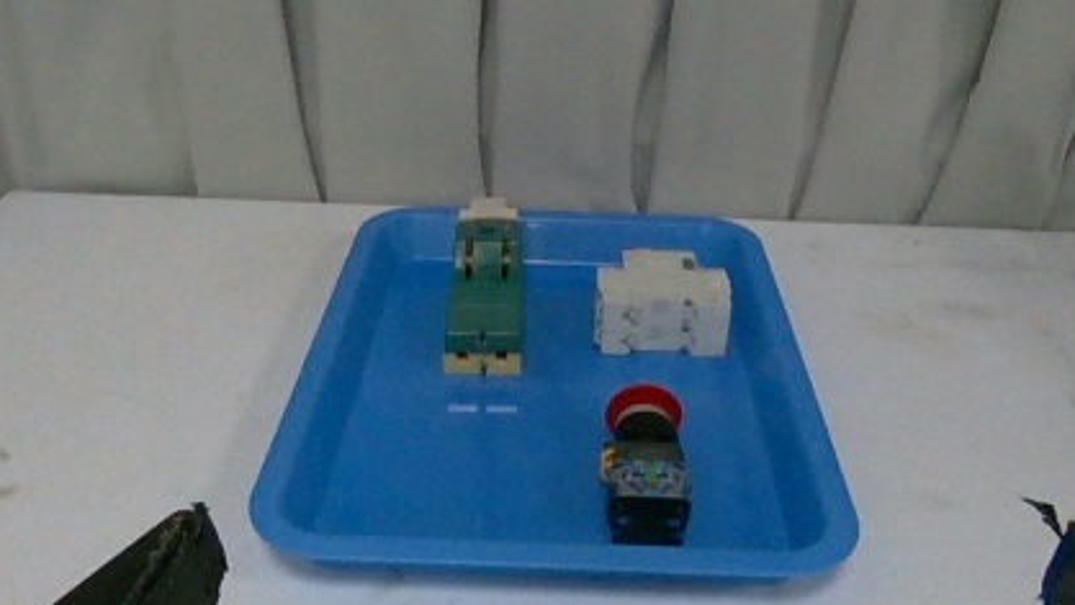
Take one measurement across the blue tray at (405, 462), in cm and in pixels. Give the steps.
True size ≈ 26.0 cm
Edges: (295, 385), (817, 403)
Apparent size = sqrt((817 - 295)^2 + (403 - 385)^2) = 522 px
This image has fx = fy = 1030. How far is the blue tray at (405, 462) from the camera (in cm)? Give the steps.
Distance = focal length * true size / apparent size = 1030 * 26.0 / 522 = 51.3 cm
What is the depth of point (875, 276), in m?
0.69
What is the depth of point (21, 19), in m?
0.69
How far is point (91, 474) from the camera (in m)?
0.51
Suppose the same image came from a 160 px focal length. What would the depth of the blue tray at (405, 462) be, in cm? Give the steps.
Distance = focal length * true size / apparent size = 160 * 26.0 / 522 = 8.0 cm
